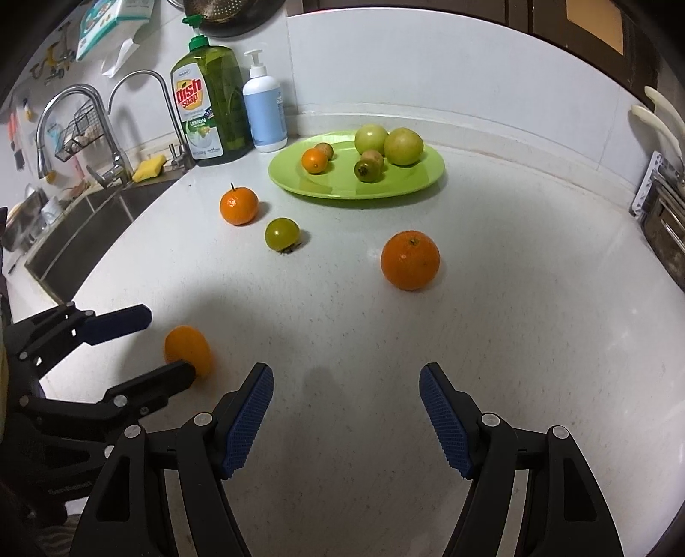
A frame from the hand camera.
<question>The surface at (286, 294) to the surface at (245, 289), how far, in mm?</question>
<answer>Close to 36mm.</answer>
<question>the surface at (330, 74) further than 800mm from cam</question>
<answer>no</answer>
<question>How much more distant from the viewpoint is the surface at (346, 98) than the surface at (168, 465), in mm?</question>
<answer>308mm farther.</answer>
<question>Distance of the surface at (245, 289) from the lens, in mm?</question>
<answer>Maybe 200mm.</answer>
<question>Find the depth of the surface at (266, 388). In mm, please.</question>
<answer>Close to 110mm.</answer>
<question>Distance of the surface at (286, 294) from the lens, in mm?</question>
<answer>It's about 194mm away.</answer>
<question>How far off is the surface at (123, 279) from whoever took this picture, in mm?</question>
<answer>About 221mm from the camera.</answer>
